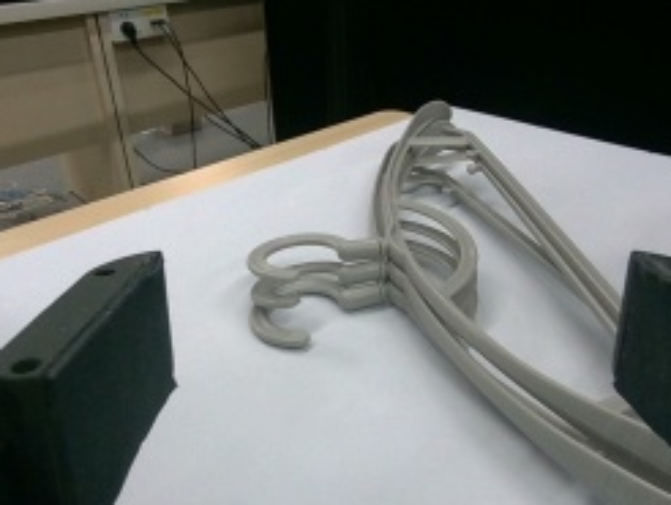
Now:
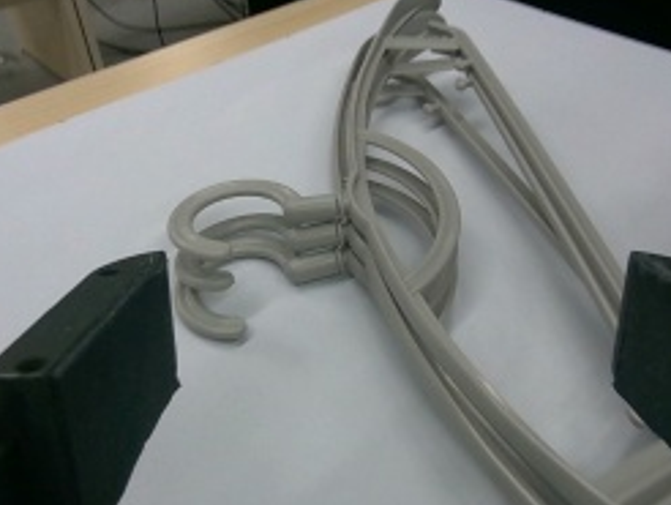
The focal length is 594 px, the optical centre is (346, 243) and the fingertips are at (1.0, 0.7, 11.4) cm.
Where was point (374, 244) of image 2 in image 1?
[411, 270]
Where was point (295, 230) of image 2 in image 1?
[346, 267]
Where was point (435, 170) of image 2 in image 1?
[456, 225]
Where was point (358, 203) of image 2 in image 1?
[396, 242]
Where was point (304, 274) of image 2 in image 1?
[354, 302]
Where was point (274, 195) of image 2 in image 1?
[328, 242]
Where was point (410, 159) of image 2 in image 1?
[435, 216]
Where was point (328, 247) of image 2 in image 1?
[373, 280]
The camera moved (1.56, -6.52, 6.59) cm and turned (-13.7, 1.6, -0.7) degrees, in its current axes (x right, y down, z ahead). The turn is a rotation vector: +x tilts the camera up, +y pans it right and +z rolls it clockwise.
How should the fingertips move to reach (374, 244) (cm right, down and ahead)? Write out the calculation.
Same point in image 1: (411, 270)
Lens distortion: small
Corrected for the turn = (411, 270) rotated by (13.7, -1.6, 0.7) degrees = (396, 127)
Parallax in y = 127 - 244 = -117 px
Pixels from centre = 127 - 243 = -116 px
Depth = (focal length · move down - pixels from centre · move ahead) / parallax = (594 · (-6.52) - (-116) · 6.59) / (-117) = (-3872.88 - (-764.44)) / (-117) = -3108.44 / (-117) = 26.6 cm
Right of the camera = (x - centre x) · depth / focal length = (374 - 346) · 26.6 / 594 = 1.3 cm
Down from the camera = (y - centre y) · depth / focal length = (244 - 243) · 26.6 / 594 = 0.0 cm
Offset = (right, down, depth) - fingertips = (1.3, 0.0, 26.6) - (1.0, 0.7, 11.4) = (0.3, -0.7, 15.2) cm
Between the fingers? no
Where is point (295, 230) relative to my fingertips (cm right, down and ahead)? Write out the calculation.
Same point in image 1: (346, 267)
Lens distortion: small
Corrected for the turn = (346, 267) rotated by (13.7, -1.6, 0.7) degrees = (330, 123)
Parallax in y = 123 - 230 = -107 px
Pixels from centre = 123 - 243 = -120 px
Depth = (focal length · move down - pixels from centre · move ahead) / parallax = (594 · (-6.52) - (-120) · 6.59) / (-107) = (-3872.88 - (-790.8)) / (-107) = -3082.08 / (-107) = 28.8 cm
Right of the camera = (x - centre x) · depth / focal length = (295 - 346) · 28.8 / 594 = -2.5 cm
Down from the camera = (y - centre y) · depth / focal length = (230 - 243) · 28.8 / 594 = -0.6 cm
Offset = (right, down, depth) - fingertips = (-2.5, -0.6, 28.8) - (1.0, 0.7, 11.4) = (-3.5, -1.3, 17.4) cm
Between the fingers? no
